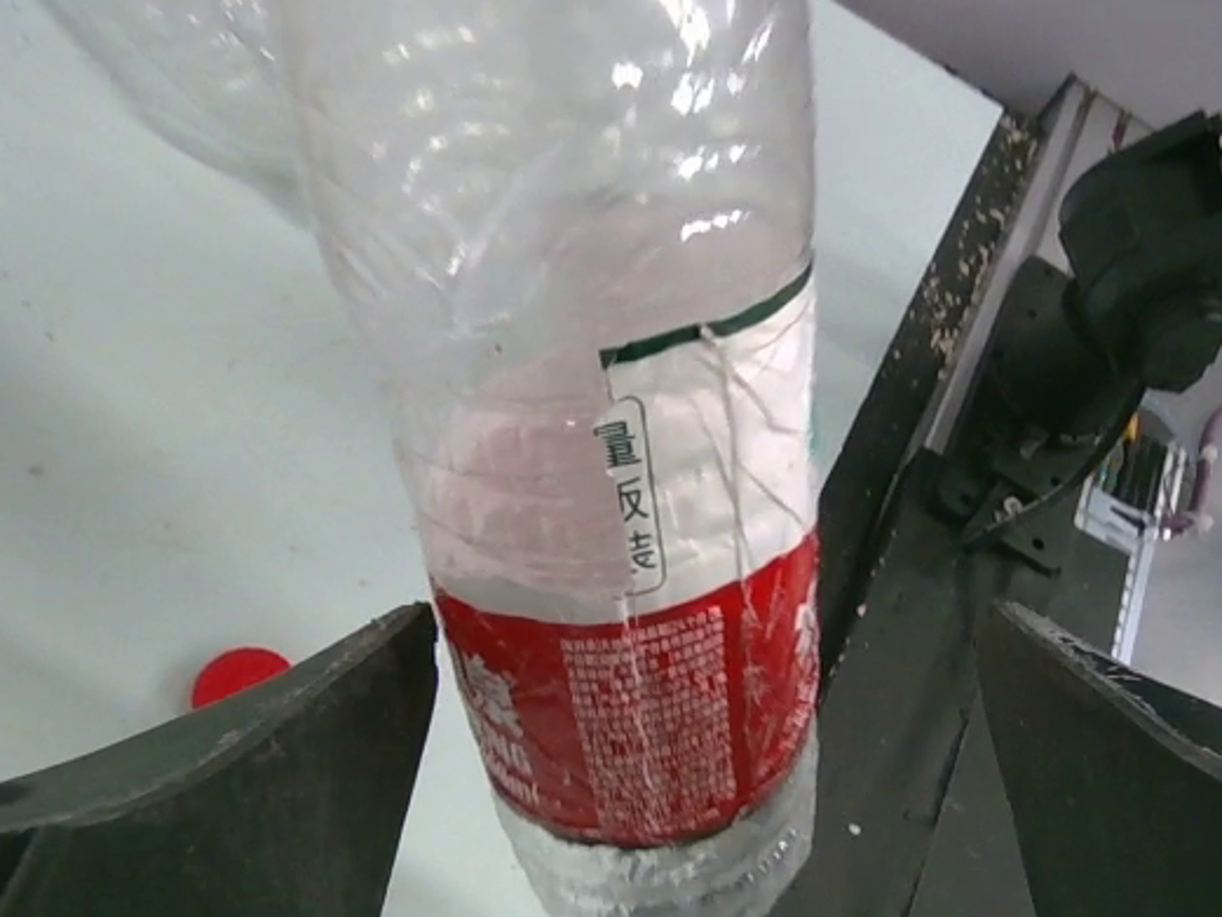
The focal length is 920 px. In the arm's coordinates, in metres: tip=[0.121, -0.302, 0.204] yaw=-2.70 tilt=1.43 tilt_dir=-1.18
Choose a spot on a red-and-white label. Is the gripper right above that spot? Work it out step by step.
Red-and-white label: at (629, 700)
Spot straight below the gripper: (707, 626)
Offset right in the picture ≈ -0.016 m
Offset up in the picture ≈ -0.019 m
Picture right, in the arm's axes = (cos(yaw), sin(yaw)) = (cos(-2.70), sin(-2.70)) = (-0.904, -0.427)
Picture up, in the arm's axes = (-sin(yaw), cos(yaw)) = (0.427, -0.904)
Move = offset right × picture right + offset up × picture up = -0.016 × (-0.904, -0.427) + (-0.019) × (0.427, -0.904) = (0.006, 0.024) m
Target = tip + move = (0.121, -0.302) + (0.006, 0.024) = (0.127, -0.278) m
Distance to move = √(0.006² + 0.024²) = 0.025 m
Lined up (within 0.02 m)? 0.025 ≥ 0.02, so no
